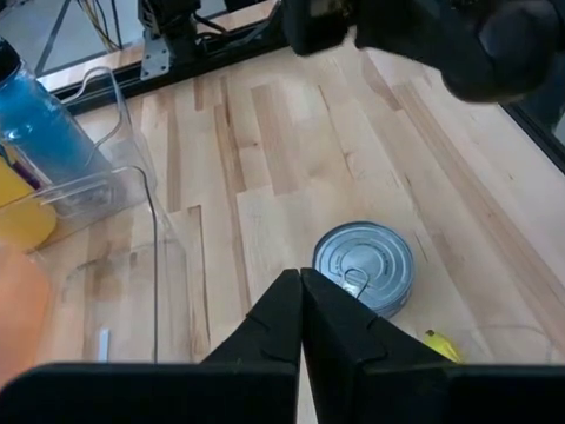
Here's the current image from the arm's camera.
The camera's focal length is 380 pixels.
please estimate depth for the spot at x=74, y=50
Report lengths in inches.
114 inches
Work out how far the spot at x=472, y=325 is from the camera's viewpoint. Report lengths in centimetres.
31 centimetres
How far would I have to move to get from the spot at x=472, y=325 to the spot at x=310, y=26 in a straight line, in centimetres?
25 centimetres
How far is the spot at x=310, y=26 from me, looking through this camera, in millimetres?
213 millimetres
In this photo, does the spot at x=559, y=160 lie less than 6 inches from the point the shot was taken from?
no
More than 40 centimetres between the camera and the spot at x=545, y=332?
no
